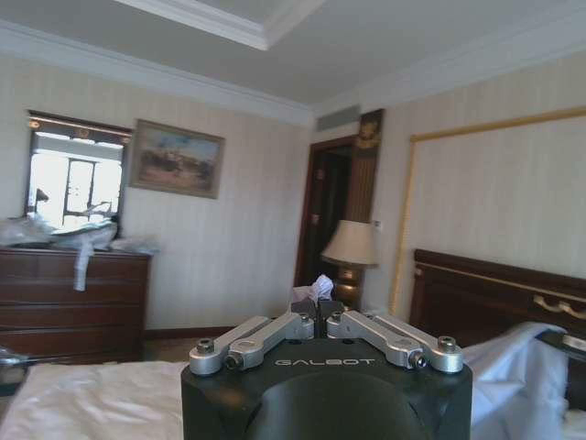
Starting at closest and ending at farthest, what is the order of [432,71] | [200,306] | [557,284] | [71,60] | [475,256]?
[557,284]
[475,256]
[432,71]
[71,60]
[200,306]

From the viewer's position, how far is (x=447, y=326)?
220.1cm

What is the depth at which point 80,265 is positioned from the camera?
2.632 metres

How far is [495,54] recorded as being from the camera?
2.140 meters

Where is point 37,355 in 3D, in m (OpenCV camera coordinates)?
(-1.873, 0.952, 2.589)

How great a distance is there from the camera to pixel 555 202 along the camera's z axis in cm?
176.8

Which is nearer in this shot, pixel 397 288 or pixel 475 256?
pixel 475 256

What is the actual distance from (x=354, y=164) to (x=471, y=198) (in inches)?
48.21

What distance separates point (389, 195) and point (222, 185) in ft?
5.555

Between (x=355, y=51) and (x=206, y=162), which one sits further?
(x=206, y=162)

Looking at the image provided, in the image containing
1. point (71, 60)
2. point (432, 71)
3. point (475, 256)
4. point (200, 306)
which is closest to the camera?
point (475, 256)

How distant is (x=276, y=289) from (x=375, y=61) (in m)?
2.478

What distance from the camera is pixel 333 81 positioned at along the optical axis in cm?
318.7

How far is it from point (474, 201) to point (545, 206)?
40.0 centimetres

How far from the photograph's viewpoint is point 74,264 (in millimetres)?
2656

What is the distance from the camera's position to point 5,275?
2.472m

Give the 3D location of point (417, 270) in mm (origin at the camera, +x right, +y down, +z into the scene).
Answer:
(819, 314, 2419)

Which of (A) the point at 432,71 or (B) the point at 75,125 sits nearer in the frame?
(A) the point at 432,71

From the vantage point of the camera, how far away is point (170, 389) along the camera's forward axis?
138.6 cm

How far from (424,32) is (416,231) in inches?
50.69

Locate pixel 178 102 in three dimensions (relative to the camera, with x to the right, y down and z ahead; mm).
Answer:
(-1098, -1143, 3372)

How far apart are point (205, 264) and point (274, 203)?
0.971 meters

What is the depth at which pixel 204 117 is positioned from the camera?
3.498 metres
